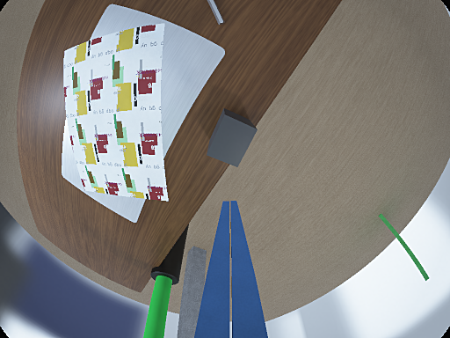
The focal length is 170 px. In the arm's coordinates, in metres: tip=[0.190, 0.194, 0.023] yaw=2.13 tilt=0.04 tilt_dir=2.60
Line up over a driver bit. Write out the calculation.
Driver bit: at (216, 11)
Spot straight below the gripper: (226, 157)
Offset right in the picture: about -0.006 m
Offset up in the picture: about 0.192 m
Picture right, in the arm's axes = (cos(yaw), sin(yaw)) = (cos(2.13), sin(2.13)) = (-0.531, 0.848)
Picture up, in the arm's axes = (-sin(yaw), cos(yaw)) = (-0.848, -0.531)
Move = offset right * picture right + offset up * picture up = -0.006 * (-0.531, 0.848) + 0.192 * (-0.848, -0.531) = (-0.160, -0.107) m
Goal = tip + move = (0.190, 0.194) + (-0.160, -0.107) = (0.030, 0.087) m
Distance to move = sqrt((-0.160)^2 + (-0.107)^2) = 0.192 m
Lined up to begin with (within 0.02 m)? 0.192 >= 0.02, so no
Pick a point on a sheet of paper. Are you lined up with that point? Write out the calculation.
Sheet of paper: at (118, 112)
Spot straight below the gripper: (226, 157)
Offset right in the picture: about -0.168 m
Offset up in the picture: about 0.063 m
Picture right, in the arm's axes = (cos(yaw), sin(yaw)) = (cos(2.13), sin(2.13)) = (-0.531, 0.848)
Picture up, in the arm's axes = (-sin(yaw), cos(yaw)) = (-0.848, -0.531)
Move = offset right * picture right + offset up * picture up = -0.168 * (-0.531, 0.848) + 0.063 * (-0.848, -0.531) = (0.036, -0.176) m
Goal = tip + move = (0.190, 0.194) + (0.036, -0.176) = (0.226, 0.018) m
Distance to move = sqrt(0.036^2 + (-0.176)^2) = 0.180 m
Lined up (within 0.02 m)? 0.180 >= 0.02, so no
